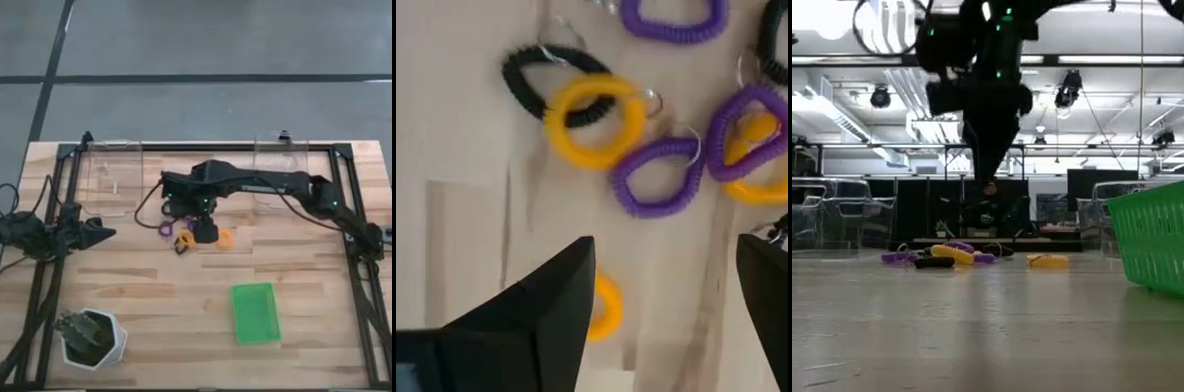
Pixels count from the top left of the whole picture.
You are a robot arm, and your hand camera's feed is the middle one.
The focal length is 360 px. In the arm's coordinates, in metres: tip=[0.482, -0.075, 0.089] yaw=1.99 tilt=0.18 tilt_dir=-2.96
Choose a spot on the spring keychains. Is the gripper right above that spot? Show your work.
Spring keychains: at (657, 173)
Where the gripper would land: (650, 198)
Gap right in the picture ≈ 0.003 m
Gap up in the picture ≈ 0.013 m
Picture right, in the arm's axes = (cos(yaw), sin(yaw)) = (cos(1.99), sin(1.99)) = (-0.407, 0.913)
Picture up, in the arm's axes = (-sin(yaw), cos(yaw)) = (-0.913, -0.407)
Move = gap right · picture right + gap up · picture up = 0.003 · (-0.407, 0.913) + 0.013 · (-0.913, -0.407) = (-0.013, -0.003) m
New position = tip + move = (0.482, -0.075) + (-0.013, -0.003) = (0.469, -0.078) m
Length of the move = √((-0.013)² + (-0.003)²) = 0.013 m
Lined up (within 0.02 m)? 0.013 < 0.02, so yes
